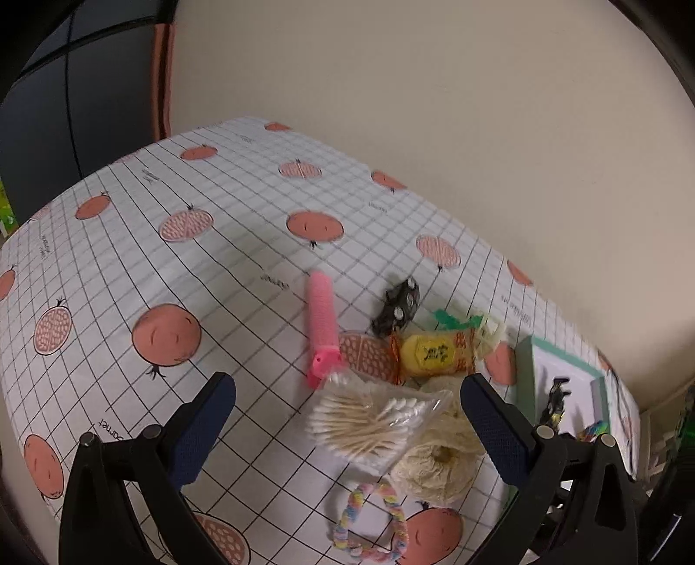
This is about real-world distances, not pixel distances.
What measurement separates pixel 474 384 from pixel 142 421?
22.8 centimetres

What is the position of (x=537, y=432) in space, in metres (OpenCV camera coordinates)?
(0.061, 0.042, 0.061)

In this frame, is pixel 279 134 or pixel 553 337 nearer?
pixel 553 337

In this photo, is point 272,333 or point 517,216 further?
point 517,216

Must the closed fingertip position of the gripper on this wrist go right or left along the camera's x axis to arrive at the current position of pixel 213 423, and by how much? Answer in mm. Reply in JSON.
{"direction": "left", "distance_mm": 47}

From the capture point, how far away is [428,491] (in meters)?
0.16

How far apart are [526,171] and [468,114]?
141mm

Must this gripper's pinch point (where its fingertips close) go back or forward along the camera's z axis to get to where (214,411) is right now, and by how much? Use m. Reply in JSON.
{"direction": "back", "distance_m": 0.049}

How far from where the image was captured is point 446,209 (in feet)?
1.55

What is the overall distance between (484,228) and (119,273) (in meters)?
0.57

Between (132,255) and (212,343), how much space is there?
0.16 m

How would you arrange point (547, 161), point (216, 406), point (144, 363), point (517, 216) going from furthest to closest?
point (517, 216)
point (547, 161)
point (144, 363)
point (216, 406)

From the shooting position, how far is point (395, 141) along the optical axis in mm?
451

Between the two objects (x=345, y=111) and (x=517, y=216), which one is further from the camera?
(x=345, y=111)

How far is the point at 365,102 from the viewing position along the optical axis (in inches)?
17.13

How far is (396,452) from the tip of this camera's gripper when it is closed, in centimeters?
8.6

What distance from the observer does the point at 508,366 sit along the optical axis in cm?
27.7

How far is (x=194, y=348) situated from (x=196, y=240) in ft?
0.44

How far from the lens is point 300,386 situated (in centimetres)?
20.9

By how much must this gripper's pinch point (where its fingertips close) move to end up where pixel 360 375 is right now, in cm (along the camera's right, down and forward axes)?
(1.0, 1.7, 4.3)

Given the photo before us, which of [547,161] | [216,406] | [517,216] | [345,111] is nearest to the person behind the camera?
[216,406]

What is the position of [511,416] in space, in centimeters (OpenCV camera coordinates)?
(5.6, 4.0, 7.1)

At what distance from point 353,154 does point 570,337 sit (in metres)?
0.57

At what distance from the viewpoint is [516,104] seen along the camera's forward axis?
0.28 metres

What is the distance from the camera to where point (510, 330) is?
0.31 meters

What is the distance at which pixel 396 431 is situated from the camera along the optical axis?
152mm

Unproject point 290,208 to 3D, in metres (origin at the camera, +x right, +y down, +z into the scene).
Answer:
(-0.074, -0.120, 0.336)
